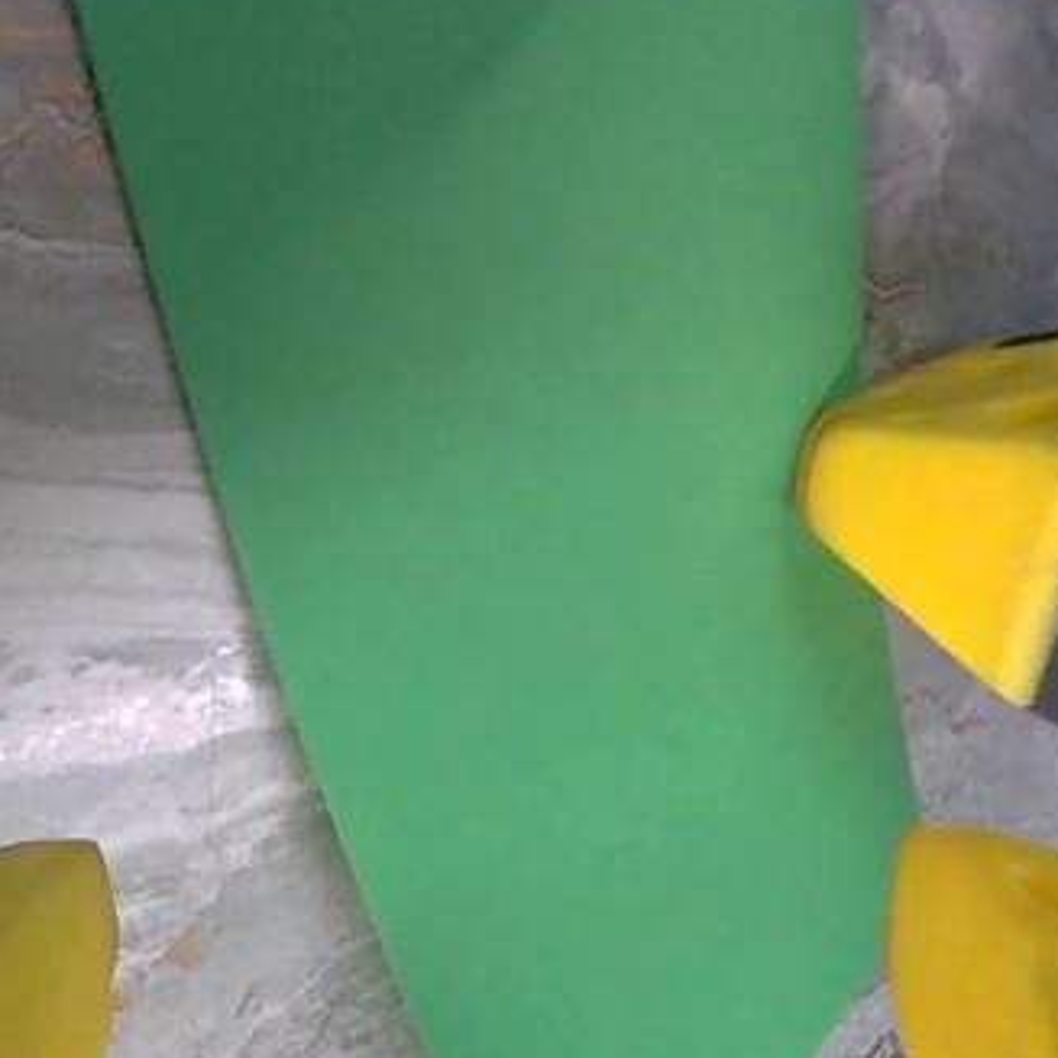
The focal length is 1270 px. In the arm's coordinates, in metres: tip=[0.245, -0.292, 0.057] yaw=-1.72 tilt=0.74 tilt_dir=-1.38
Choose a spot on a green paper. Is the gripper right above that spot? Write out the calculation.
Green paper: pixel (493, 296)
Going straight down, the gripper lands at: (211, 711)
Error right in the picture ≈ 0.036 m
Error up in the picture ≈ 0.038 m
Picture right, in the arm's axes = (cos(yaw), sin(yaw)) = (cos(-1.72), sin(-1.72)) = (-0.149, -0.989)
Picture up, in the arm's axes = (-sin(yaw), cos(yaw)) = (0.989, -0.149)
Move = error right × picture right + error up × picture up = 0.036 × (-0.149, -0.989) + 0.038 × (0.989, -0.149) = (0.032, -0.041) m
Goal = tip + move = (0.245, -0.292) + (0.032, -0.041) = (0.277, -0.333) m
Length of the move = √(0.032² + (-0.041)²) = 0.052 m
Lined up (within 0.02 m)? 0.052 ≥ 0.02, so no
